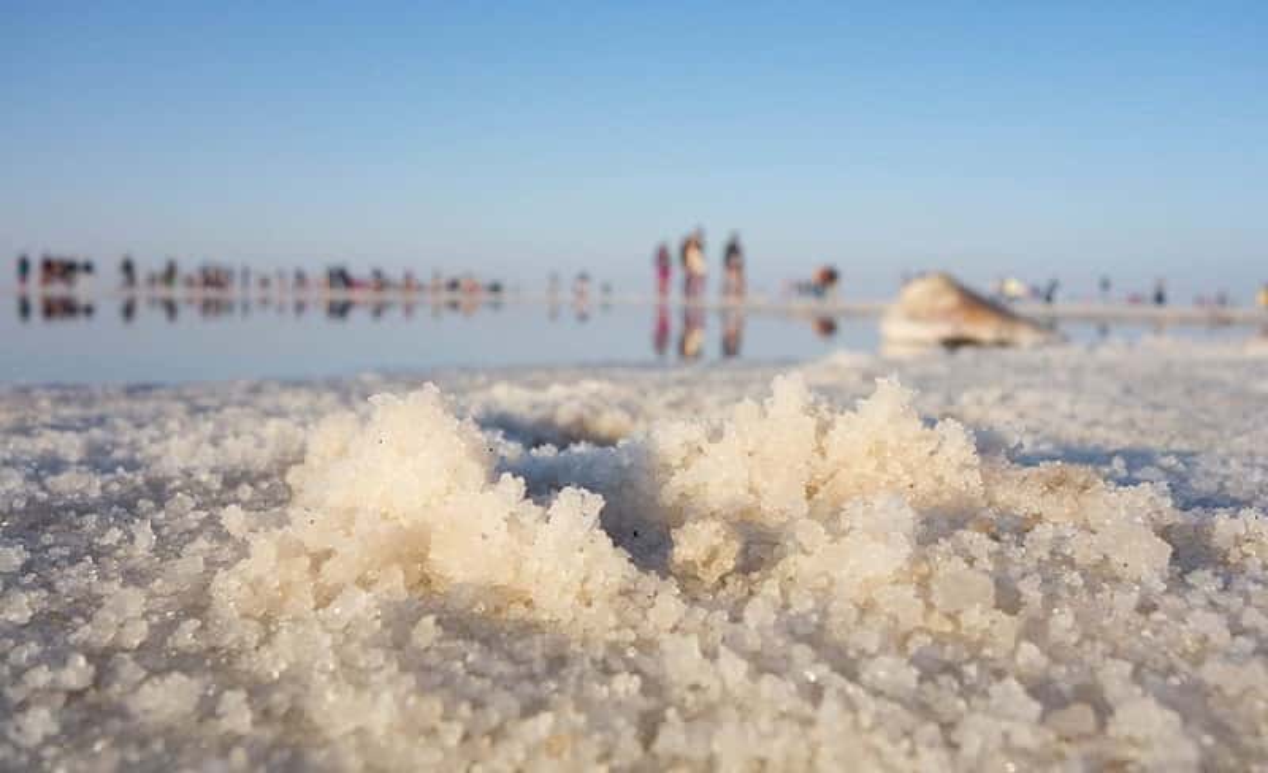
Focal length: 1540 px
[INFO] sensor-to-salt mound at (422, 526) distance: 47.6 cm
